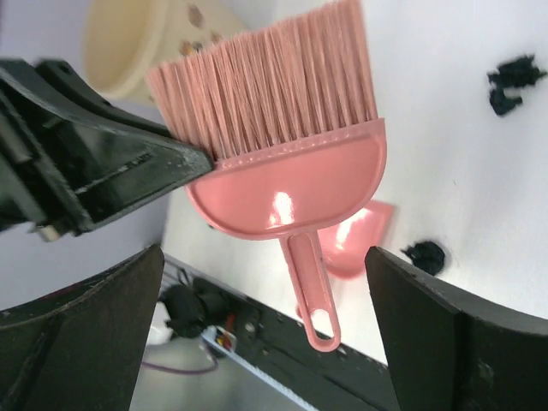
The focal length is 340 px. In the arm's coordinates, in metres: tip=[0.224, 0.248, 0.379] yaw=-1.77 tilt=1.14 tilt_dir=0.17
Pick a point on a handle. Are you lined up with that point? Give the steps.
Handle: pixel (301, 248)
Where the gripper would land, going straight down: (437, 256)
Offset right in the picture: about -0.015 m
Offset up in the picture: about 0.003 m
Picture right, in the arm's axes = (cos(yaw), sin(yaw)) = (cos(-1.77), sin(-1.77)) = (-0.198, -0.980)
Picture up, in the arm's axes = (-sin(yaw), cos(yaw)) = (0.980, -0.198)
Move = offset right * picture right + offset up * picture up = -0.015 * (-0.198, -0.980) + 0.003 * (0.980, -0.198) = (0.006, 0.014) m
Target = tip + move = (0.224, 0.248) + (0.006, 0.014) = (0.230, 0.262) m
Length of the move = sqrt(0.006^2 + 0.014^2) = 0.015 m
Lined up (within 0.02 m)? 0.015 < 0.02, so yes
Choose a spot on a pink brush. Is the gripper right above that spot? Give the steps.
Pink brush: pixel (276, 100)
Where the gripper would land, going straight down: (437, 256)
Offset right in the picture: about -0.006 m
Offset up in the picture: about 0.080 m
Picture right, in the arm's axes = (cos(yaw), sin(yaw)) = (cos(-1.77), sin(-1.77)) = (-0.198, -0.980)
Picture up, in the arm's axes = (-sin(yaw), cos(yaw)) = (0.980, -0.198)
Move = offset right * picture right + offset up * picture up = -0.006 * (-0.198, -0.980) + 0.080 * (0.980, -0.198) = (0.080, -0.010) m
Target = tip + move = (0.224, 0.248) + (0.080, -0.010) = (0.304, 0.238) m
Length of the move = sqrt(0.080^2 + (-0.010)^2) = 0.081 m
Lined up (within 0.02 m)? 0.081 >= 0.02, so no
